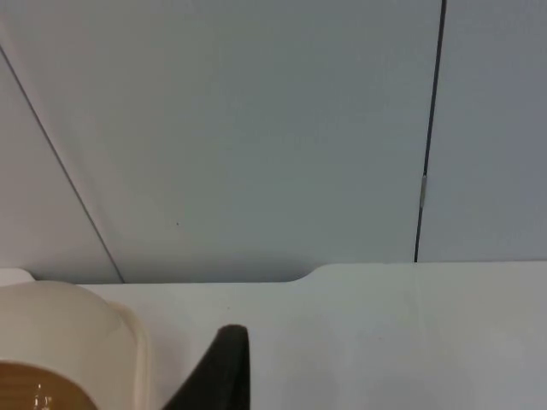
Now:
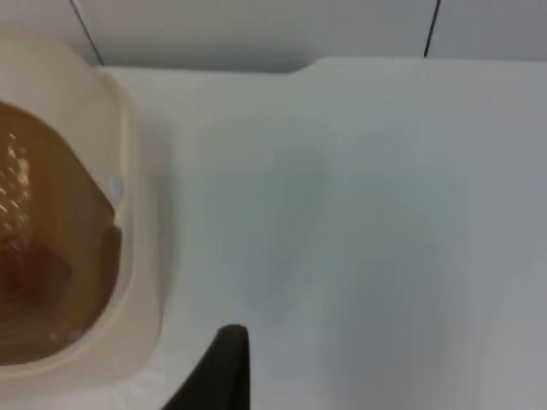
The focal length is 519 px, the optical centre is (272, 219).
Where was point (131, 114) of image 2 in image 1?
[145, 345]
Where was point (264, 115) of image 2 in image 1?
[270, 322]
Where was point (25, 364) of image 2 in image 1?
out of view
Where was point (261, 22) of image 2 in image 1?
[265, 239]
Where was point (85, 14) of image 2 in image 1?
[108, 240]
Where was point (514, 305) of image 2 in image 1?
out of view
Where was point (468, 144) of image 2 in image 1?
[468, 345]
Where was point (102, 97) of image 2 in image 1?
[120, 334]
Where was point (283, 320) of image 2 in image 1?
out of view
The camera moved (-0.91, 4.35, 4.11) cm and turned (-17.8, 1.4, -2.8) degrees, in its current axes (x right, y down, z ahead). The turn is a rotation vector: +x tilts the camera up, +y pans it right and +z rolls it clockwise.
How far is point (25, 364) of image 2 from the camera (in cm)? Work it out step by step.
Match in image 1: out of view, so can't triangulate
Depth ~ 33.7 cm
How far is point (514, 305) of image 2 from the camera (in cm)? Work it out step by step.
Match in image 1: out of view, so can't triangulate
Depth ~ 46.3 cm
